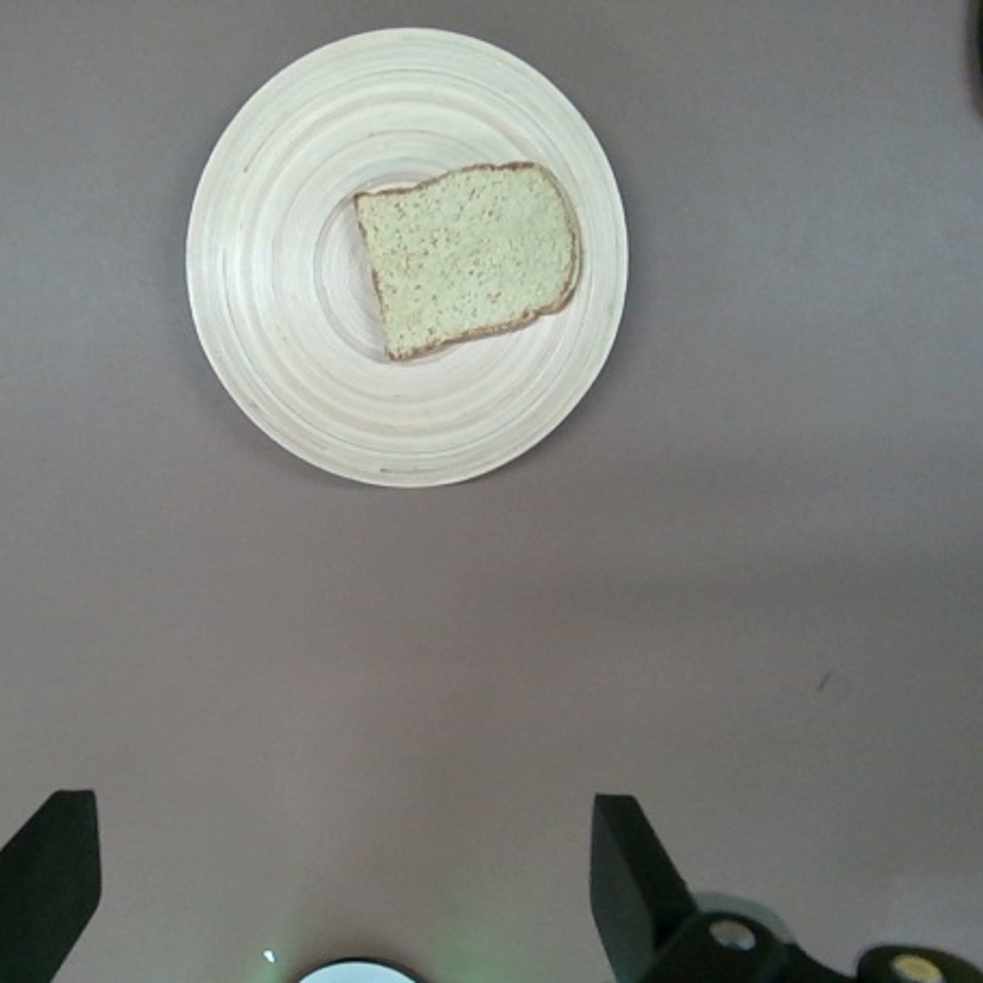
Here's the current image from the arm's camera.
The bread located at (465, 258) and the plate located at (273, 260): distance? 137mm
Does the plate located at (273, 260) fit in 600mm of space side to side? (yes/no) yes
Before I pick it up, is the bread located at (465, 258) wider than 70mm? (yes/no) yes
